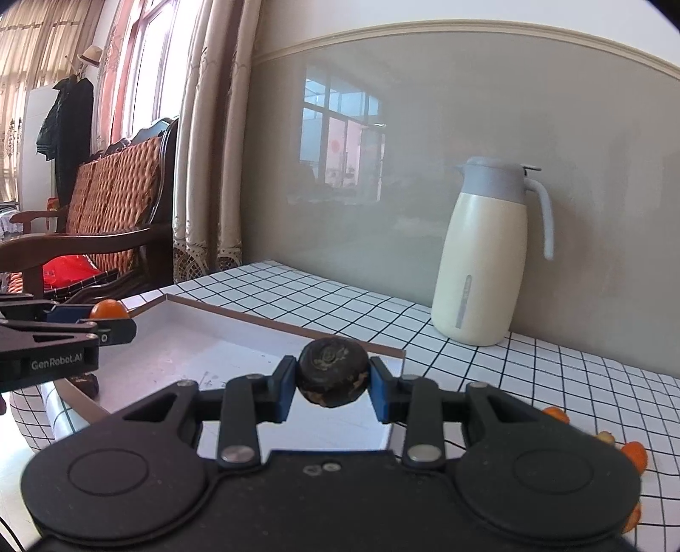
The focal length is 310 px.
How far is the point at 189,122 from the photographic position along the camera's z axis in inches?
25.93

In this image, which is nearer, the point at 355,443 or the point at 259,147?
the point at 355,443

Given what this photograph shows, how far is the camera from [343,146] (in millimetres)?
616

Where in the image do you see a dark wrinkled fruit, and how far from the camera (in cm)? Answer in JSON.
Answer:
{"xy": [332, 378], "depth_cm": 13.0}

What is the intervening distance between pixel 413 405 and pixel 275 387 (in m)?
0.046

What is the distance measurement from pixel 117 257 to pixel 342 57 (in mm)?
900

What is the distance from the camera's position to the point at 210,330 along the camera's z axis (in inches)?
15.61

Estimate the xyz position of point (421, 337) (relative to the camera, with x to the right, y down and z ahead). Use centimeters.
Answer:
(13.3, 7.2, 45.7)

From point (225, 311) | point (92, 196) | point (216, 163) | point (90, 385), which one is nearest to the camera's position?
point (90, 385)

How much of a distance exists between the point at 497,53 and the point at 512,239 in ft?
1.169

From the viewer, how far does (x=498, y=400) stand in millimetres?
78

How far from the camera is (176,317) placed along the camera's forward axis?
1.343 ft

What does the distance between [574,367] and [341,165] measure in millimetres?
580

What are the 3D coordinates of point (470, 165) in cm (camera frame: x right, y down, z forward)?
(19.9, -17.8, 40.2)

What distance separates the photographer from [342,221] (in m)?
0.656

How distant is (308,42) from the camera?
0.595 metres

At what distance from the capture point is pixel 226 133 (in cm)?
67.3
